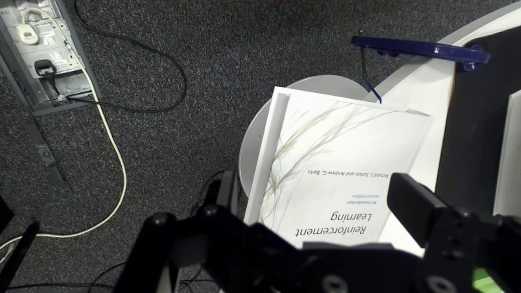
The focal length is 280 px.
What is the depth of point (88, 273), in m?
1.117
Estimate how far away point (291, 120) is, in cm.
25.1
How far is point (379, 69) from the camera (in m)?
1.183
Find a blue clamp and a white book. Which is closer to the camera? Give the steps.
Blue clamp: pixel (415, 47), depth ≈ 33.0 cm
White book: pixel (342, 151), depth ≈ 28.5 cm
Comparison: 28.5 < 33.0
Answer: white book
